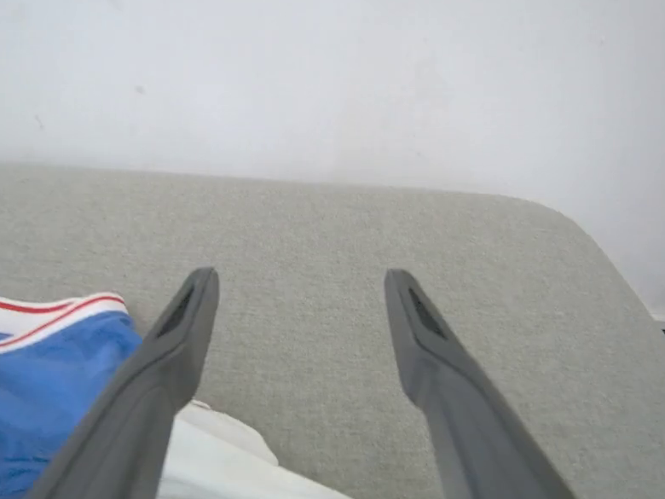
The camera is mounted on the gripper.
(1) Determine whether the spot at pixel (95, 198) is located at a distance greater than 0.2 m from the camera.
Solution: Yep
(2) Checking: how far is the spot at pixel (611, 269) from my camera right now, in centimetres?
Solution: 38.8 cm
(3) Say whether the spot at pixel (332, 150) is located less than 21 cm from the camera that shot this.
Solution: Nope
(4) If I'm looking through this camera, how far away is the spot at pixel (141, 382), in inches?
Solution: 2.9 in
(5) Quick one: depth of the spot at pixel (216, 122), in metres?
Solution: 0.464 m
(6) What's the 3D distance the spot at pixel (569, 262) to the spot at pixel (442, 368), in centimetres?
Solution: 35.6 cm
